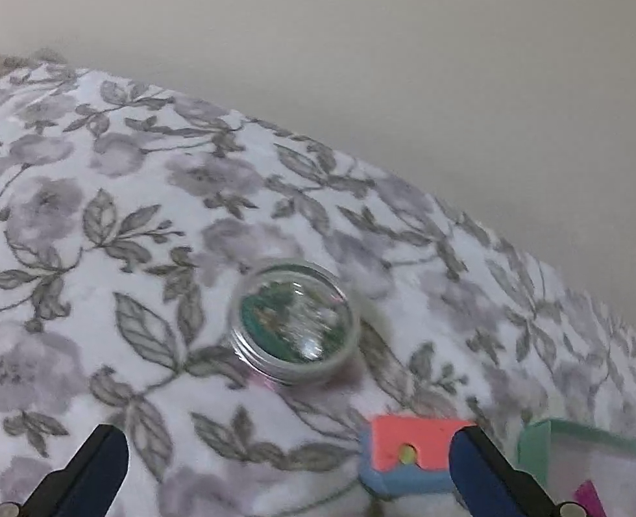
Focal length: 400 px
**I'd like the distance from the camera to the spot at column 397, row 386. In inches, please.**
8.8 in

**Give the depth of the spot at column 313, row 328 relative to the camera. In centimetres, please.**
20.5 cm

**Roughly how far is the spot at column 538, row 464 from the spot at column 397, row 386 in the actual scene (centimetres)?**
10.6 cm

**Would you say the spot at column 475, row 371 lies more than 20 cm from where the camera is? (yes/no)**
yes

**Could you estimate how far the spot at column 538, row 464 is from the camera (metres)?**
0.193 m

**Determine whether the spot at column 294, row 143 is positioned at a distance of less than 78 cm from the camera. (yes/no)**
yes

